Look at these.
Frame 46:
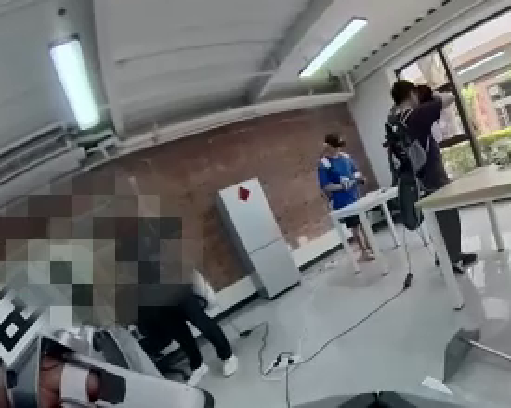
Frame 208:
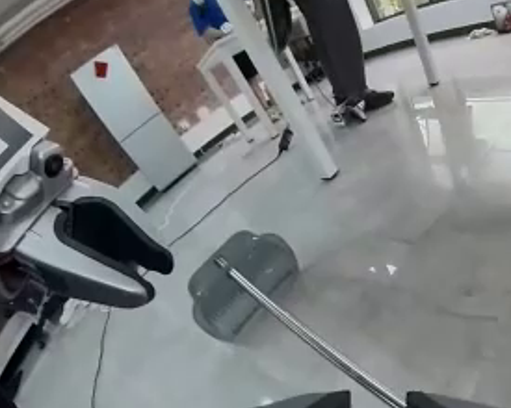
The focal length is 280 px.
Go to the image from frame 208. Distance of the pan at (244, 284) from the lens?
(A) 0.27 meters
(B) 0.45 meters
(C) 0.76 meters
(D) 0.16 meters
(B)
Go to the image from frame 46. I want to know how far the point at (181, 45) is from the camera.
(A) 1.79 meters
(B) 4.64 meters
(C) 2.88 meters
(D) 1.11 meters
(C)
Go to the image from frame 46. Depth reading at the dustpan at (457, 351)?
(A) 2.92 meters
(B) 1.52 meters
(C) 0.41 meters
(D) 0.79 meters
(D)
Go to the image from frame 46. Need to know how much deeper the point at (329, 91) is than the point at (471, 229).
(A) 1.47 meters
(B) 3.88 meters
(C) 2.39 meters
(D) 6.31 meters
(C)
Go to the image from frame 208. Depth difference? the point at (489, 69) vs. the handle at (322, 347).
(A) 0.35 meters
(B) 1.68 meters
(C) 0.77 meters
(C)
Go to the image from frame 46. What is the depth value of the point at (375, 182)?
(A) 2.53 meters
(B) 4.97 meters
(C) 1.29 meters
(B)
